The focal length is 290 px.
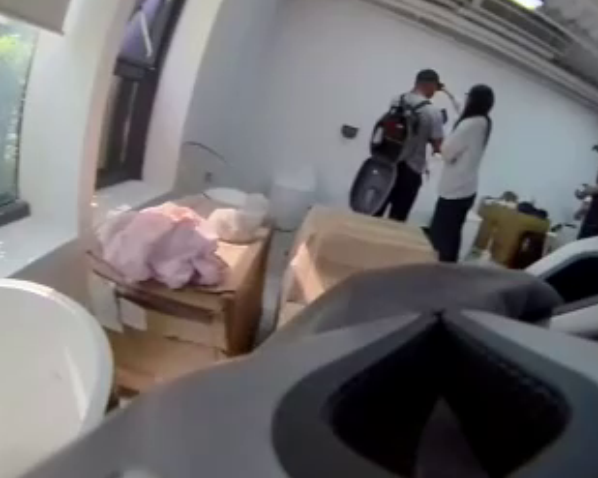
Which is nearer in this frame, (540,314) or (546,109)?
(540,314)

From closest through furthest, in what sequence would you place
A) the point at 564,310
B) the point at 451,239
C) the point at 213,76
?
the point at 564,310 < the point at 451,239 < the point at 213,76

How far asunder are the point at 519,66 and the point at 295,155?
2.805m

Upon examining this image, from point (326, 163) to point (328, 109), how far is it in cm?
57.5

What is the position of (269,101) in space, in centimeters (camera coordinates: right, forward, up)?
(-36.7, 291.7, 136.3)

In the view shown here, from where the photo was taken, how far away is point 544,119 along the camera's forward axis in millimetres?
2480

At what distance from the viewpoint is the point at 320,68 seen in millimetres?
2745

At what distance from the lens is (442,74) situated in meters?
2.557

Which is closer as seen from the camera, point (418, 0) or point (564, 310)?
point (564, 310)

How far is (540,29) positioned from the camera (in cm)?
166.4

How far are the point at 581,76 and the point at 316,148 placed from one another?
11.480 ft

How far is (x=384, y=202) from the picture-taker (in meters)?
1.989

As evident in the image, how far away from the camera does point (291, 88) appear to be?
2849mm

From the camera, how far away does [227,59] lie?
199.0 centimetres

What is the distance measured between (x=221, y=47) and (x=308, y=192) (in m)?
1.331

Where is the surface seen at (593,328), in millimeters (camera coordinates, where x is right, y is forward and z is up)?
(134, 95, -55)

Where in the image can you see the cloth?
(159,246)

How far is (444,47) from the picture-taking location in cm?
244.0
